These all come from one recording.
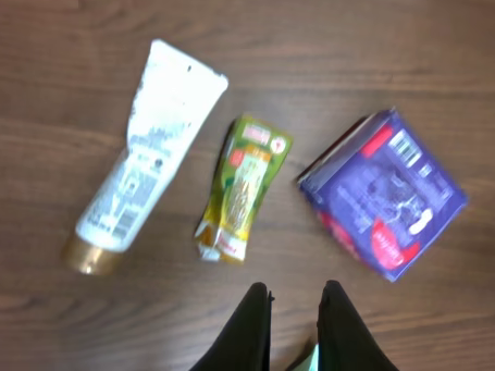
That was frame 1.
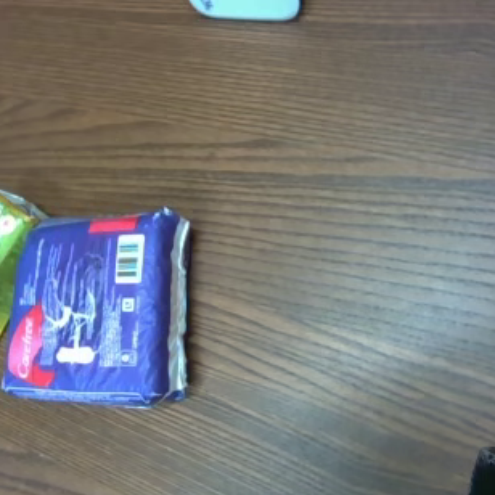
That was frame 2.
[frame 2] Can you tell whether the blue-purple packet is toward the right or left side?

Left

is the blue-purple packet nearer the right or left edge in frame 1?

Right

